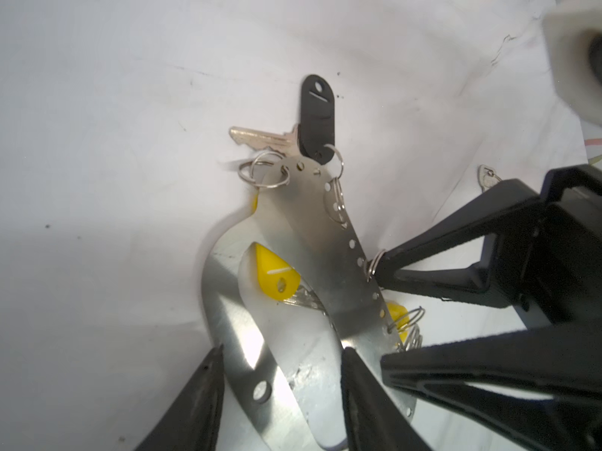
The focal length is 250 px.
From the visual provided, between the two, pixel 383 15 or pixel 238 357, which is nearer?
pixel 238 357

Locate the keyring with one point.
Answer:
(299, 218)

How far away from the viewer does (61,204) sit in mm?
75

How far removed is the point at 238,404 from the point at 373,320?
0.078 m

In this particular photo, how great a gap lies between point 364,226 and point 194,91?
0.360 feet

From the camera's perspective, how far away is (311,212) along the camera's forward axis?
0.126 m

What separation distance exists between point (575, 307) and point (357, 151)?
0.384 ft

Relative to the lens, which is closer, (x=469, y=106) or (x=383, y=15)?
(x=383, y=15)

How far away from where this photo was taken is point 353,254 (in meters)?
0.139

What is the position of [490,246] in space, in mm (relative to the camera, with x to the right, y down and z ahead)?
(92, 9, 131)

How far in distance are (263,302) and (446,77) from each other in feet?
0.795

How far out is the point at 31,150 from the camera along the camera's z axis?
0.072 metres

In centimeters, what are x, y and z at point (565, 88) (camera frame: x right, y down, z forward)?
(7.5, -3.7, 7.7)

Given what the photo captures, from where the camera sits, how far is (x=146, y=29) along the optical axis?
9.4 cm

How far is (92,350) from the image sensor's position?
0.251 feet

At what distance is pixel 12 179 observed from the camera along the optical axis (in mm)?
69

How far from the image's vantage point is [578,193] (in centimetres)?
11.6

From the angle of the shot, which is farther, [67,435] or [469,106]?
[469,106]
